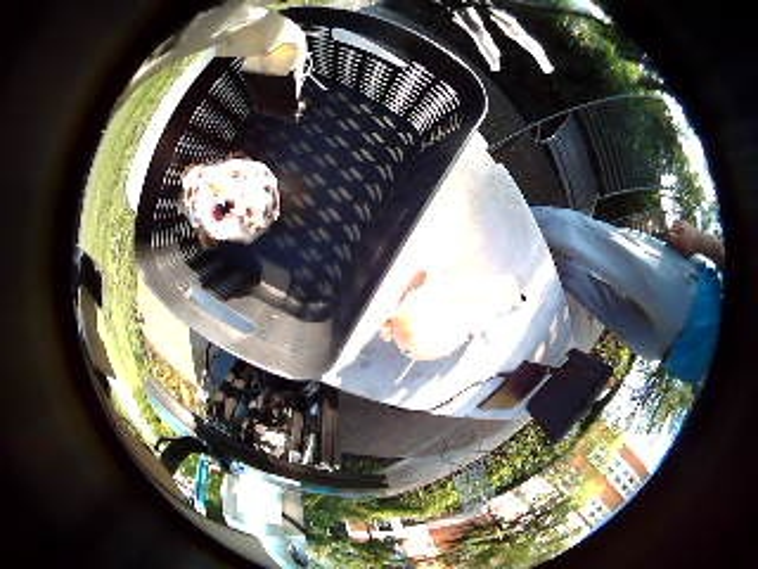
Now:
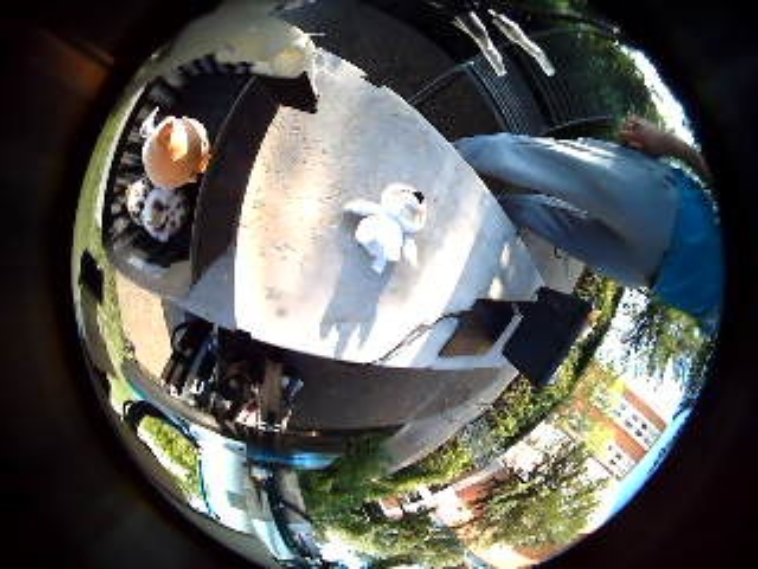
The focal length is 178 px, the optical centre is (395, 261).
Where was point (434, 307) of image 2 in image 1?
[491, 367]
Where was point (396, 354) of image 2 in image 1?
[446, 405]
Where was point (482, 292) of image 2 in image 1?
[528, 355]
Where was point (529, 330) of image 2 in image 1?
[553, 388]
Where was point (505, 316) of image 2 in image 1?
[539, 375]
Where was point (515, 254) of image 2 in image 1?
[560, 322]
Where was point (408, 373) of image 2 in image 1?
[424, 413]
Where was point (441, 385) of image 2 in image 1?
[450, 429]
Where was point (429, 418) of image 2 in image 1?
[429, 457]
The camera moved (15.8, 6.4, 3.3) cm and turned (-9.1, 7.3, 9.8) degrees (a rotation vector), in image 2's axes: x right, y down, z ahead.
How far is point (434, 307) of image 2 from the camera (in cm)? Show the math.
In image 1: (491, 367)
Lens distortion: too large to triangulate
Depth by eye ≈ 47.7 cm
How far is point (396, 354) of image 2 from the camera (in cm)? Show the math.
In image 1: (446, 405)
Lens distortion: too large to triangulate
Depth by eye ≈ 49.3 cm
